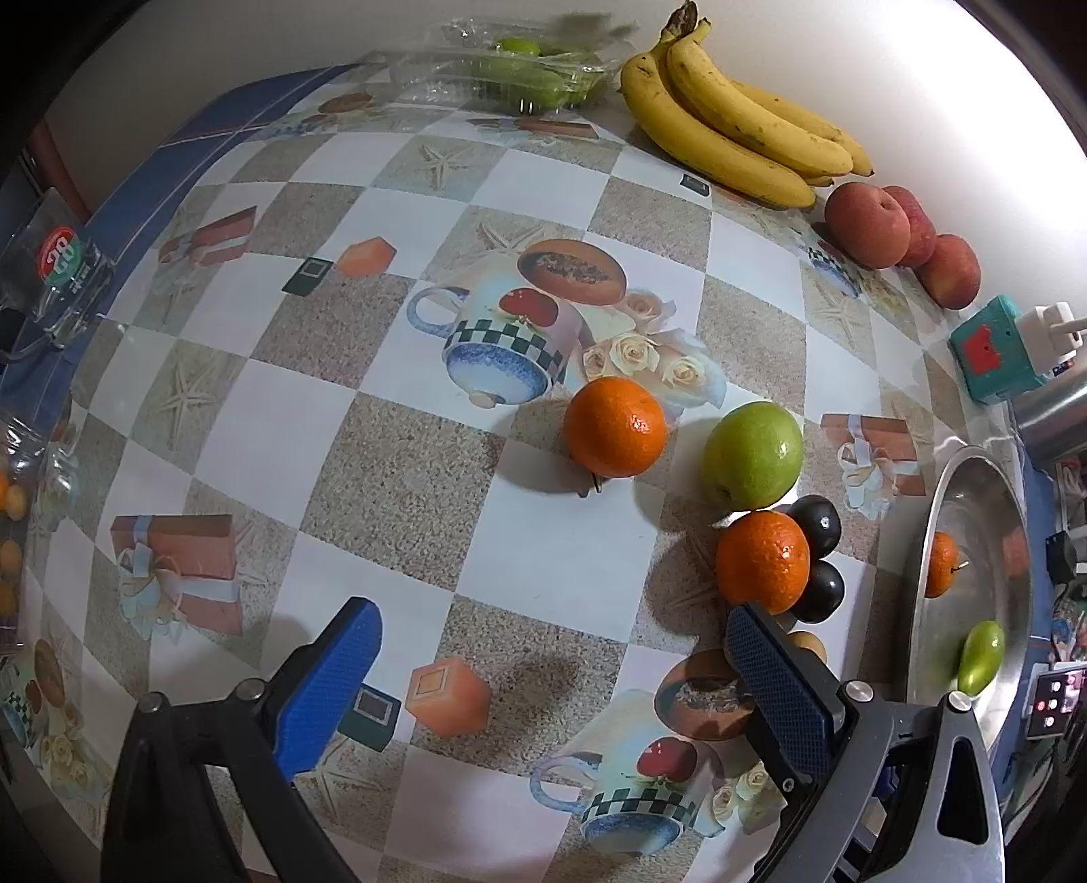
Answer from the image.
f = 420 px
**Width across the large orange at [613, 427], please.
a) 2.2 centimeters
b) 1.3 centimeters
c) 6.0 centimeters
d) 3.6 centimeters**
d

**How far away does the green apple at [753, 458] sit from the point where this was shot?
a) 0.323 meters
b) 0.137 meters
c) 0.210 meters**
b

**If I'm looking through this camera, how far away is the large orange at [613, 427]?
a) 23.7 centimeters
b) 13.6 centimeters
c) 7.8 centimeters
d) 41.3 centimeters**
b

